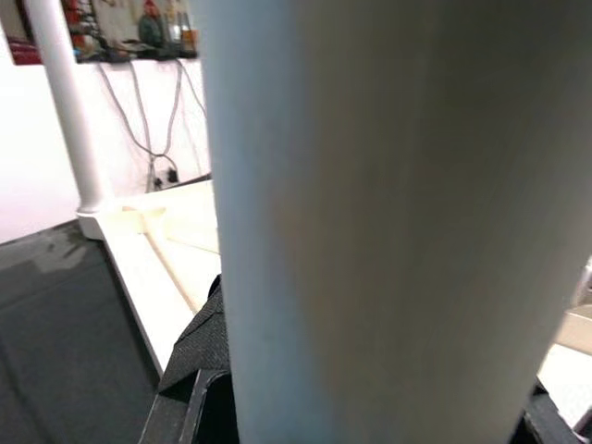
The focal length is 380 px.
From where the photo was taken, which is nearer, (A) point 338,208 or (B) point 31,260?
(A) point 338,208

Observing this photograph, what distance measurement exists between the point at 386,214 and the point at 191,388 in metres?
0.046

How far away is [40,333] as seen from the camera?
29.0cm

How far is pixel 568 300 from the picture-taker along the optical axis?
54 mm

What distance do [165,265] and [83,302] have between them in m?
0.075

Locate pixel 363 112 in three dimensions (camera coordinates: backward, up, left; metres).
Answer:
(-0.040, 0.011, -0.007)

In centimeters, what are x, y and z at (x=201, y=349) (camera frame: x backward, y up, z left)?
(-6.9, -2.4, 1.7)

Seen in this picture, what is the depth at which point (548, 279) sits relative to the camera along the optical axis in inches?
1.92

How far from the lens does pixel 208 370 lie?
0.214 ft

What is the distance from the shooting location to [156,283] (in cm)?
30.2

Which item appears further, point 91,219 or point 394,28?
point 91,219

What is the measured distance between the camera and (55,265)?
14.24 inches

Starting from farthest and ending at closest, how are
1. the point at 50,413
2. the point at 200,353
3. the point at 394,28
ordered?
the point at 50,413
the point at 200,353
the point at 394,28

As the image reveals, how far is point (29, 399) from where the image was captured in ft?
0.799

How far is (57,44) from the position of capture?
38.1 centimetres

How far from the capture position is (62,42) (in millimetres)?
384

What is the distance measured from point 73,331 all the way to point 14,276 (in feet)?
0.366

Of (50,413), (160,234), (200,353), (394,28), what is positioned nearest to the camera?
(394,28)

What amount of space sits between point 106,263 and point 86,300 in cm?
4.9

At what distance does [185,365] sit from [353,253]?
1.57 inches

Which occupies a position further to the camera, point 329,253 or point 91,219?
point 91,219

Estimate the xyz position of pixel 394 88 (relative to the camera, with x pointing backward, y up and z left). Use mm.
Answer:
(-39, 14, -10)
